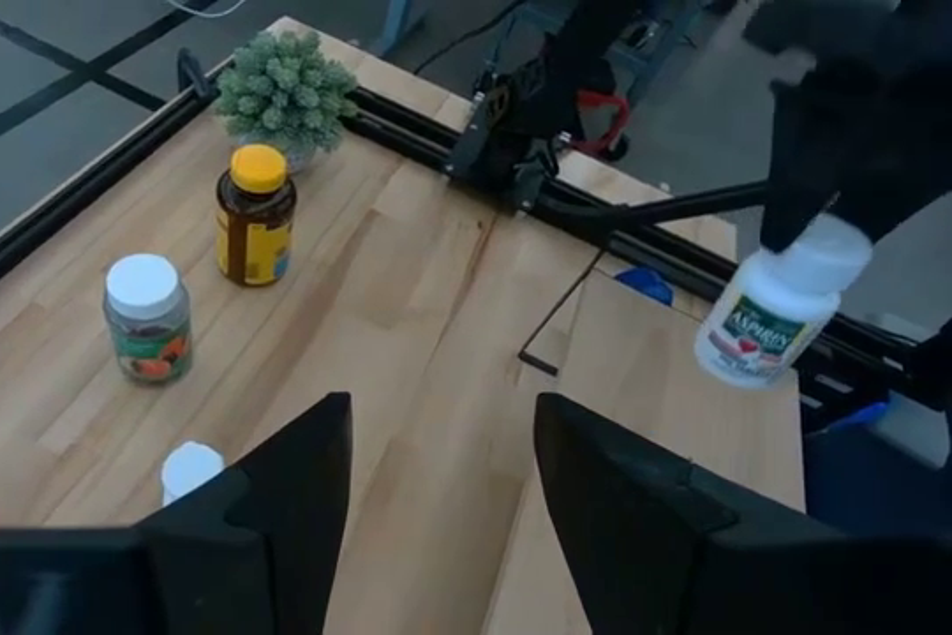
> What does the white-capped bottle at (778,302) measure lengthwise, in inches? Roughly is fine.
Maybe 4 inches.
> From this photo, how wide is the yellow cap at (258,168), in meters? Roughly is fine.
Around 0.05 meters, I'd say.
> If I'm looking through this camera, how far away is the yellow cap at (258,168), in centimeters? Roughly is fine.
49 centimeters, roughly.
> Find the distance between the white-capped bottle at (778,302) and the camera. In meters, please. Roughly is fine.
Approximately 0.30 meters.
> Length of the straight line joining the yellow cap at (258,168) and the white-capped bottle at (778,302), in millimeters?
Just about 392 millimeters.
